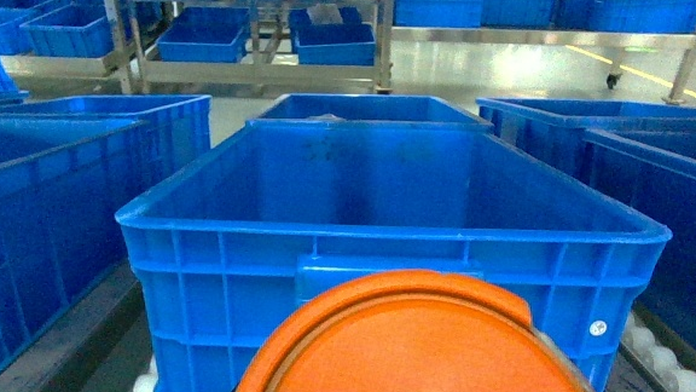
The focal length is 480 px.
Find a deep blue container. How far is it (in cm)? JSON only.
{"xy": [290, 211], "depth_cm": 69.0}
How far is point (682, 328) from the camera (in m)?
0.490
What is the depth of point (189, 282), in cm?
28.1
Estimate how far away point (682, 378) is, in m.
0.432
